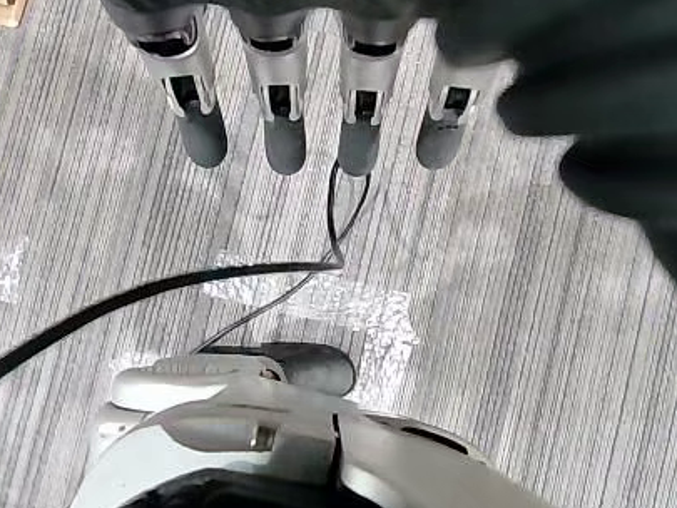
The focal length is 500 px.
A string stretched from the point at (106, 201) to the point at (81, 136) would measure 8.4 centimetres.
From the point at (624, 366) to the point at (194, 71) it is 64.4 centimetres.
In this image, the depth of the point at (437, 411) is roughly 60.0 centimetres.
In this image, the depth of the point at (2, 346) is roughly 58.7 centimetres.
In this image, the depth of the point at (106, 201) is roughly 59.4 centimetres.
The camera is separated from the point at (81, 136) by 59.4 centimetres.
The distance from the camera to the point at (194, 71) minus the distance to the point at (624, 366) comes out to -48.9 centimetres.
